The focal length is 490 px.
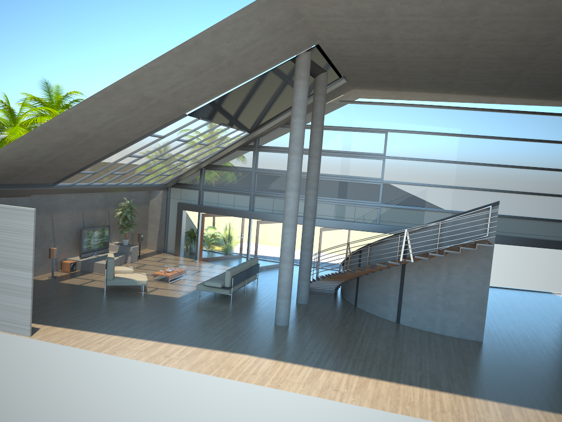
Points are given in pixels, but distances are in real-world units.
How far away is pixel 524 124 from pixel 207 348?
13.6m

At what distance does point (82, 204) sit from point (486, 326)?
1384 cm

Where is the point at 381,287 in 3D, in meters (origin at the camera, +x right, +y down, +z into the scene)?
(2.89, 2.18, 13.95)

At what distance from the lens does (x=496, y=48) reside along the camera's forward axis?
1108 cm

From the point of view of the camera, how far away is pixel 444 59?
489 inches

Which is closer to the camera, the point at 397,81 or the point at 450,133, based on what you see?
the point at 397,81

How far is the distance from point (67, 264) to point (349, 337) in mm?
9939

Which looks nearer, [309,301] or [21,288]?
[21,288]

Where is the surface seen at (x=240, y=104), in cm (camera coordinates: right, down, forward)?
(-116, -304, 1394)

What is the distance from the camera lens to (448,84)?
15.5 meters

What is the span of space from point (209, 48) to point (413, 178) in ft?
34.1

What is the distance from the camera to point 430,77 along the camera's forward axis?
14.8m

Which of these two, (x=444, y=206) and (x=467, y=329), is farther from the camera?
(x=444, y=206)

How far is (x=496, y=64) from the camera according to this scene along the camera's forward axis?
12565mm

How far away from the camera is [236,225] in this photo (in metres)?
21.1

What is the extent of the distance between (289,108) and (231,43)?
6867 millimetres

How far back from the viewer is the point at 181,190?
20806 millimetres

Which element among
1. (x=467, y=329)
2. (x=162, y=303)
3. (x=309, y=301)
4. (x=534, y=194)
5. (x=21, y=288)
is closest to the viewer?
(x=21, y=288)

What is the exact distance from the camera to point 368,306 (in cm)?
1437

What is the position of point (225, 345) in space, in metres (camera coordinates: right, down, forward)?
(-1.23, 2.99, 10.82)

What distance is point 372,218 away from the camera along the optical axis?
18.1 m

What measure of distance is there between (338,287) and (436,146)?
20.5 feet

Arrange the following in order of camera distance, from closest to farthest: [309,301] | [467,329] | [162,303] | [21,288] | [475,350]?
[21,288] < [475,350] < [467,329] < [162,303] < [309,301]
